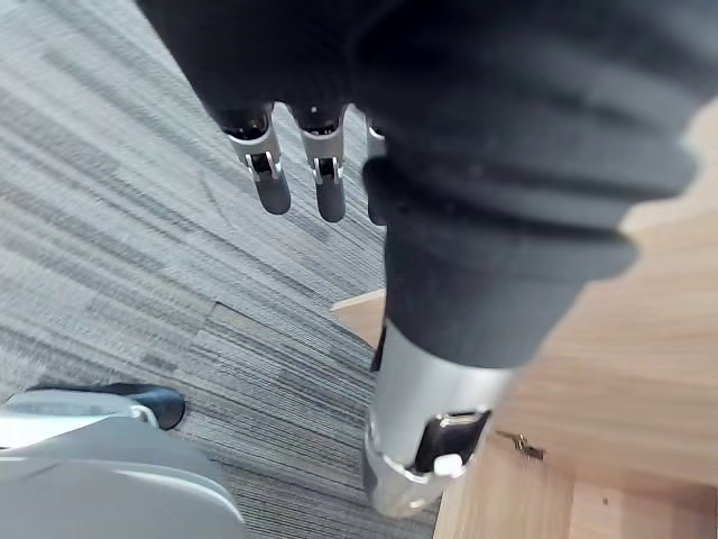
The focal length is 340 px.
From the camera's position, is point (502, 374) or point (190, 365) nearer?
point (502, 374)

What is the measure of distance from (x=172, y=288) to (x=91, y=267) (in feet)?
0.342

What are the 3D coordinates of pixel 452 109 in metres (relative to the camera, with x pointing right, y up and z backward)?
(0.010, 0.020, -0.041)

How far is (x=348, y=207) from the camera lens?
739 mm

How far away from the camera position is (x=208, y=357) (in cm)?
54.3

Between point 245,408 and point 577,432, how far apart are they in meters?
0.495

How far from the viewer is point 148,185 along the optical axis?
1.796 ft

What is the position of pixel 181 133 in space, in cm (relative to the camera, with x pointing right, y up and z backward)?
(-32.3, 25.0, -58.9)

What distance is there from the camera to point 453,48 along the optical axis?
3.8 cm

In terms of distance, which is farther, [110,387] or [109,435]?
[110,387]

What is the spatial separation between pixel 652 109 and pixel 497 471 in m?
0.839

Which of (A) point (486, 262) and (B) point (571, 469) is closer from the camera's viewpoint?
(A) point (486, 262)

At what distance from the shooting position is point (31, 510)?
0.131 metres

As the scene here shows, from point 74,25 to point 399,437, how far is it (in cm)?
79.2

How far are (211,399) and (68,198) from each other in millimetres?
359

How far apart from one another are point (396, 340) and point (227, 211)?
60.9 cm

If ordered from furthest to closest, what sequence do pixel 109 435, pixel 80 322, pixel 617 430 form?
pixel 80 322, pixel 617 430, pixel 109 435

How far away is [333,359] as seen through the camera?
2.143ft

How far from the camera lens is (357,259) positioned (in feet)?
2.382

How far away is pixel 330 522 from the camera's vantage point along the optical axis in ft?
1.948

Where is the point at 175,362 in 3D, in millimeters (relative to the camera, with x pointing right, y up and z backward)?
(-294, -127, -519)

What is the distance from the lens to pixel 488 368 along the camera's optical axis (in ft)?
0.204

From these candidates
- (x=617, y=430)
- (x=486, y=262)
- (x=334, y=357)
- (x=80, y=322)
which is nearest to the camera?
(x=486, y=262)
